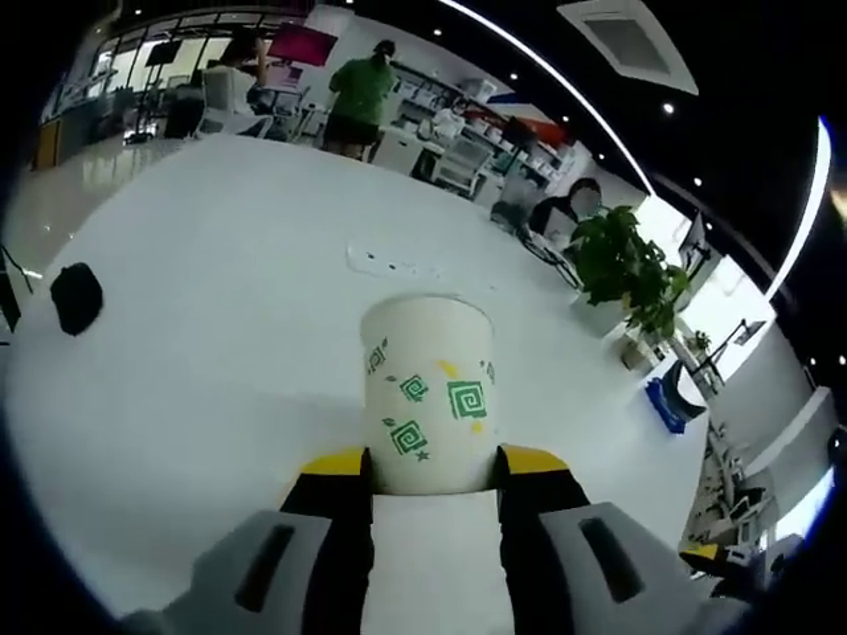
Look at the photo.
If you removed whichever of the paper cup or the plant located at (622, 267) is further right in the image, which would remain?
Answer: the paper cup
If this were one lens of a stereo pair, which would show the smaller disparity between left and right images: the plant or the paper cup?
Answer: the plant
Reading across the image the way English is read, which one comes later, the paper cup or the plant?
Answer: the plant
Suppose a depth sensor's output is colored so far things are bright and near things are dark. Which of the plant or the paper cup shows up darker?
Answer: the paper cup
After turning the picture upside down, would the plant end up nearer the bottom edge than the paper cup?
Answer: yes
